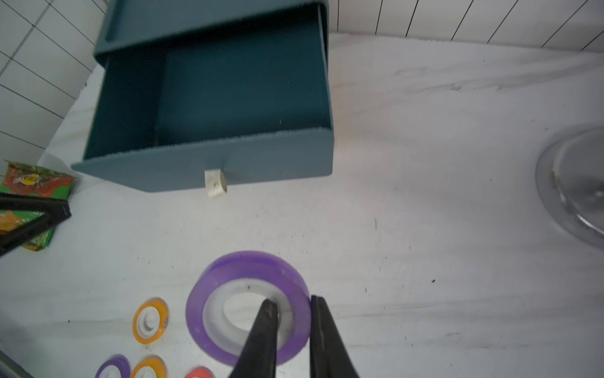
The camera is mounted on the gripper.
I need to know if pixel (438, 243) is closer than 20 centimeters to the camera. no
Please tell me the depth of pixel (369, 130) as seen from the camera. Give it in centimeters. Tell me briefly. Roughly 34.8 centimeters.
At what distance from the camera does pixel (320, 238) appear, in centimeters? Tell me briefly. 31.4 centimeters from the camera.
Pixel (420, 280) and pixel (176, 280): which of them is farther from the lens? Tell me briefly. Looks like pixel (176, 280).
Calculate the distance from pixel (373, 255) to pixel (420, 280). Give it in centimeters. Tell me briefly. Around 6.4 centimeters.
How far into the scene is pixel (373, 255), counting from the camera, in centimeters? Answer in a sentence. The depth is 29.5 centimeters.
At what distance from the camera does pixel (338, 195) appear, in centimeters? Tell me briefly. Close to 32.7 centimeters.
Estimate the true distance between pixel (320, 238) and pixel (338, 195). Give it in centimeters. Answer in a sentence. It's about 6.7 centimeters.
